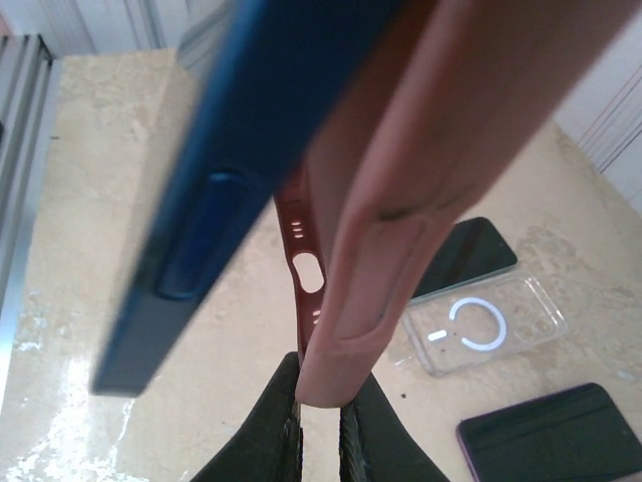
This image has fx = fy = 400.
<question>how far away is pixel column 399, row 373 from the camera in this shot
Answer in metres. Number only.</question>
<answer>0.359</answer>
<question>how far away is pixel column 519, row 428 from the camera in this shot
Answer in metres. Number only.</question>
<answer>0.332</answer>
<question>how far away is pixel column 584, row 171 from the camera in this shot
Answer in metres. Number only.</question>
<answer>0.532</answer>
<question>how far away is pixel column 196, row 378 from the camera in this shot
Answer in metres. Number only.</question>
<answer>0.345</answer>
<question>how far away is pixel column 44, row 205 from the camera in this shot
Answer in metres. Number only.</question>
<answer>0.441</answer>
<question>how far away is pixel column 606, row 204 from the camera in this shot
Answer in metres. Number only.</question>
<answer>0.499</answer>
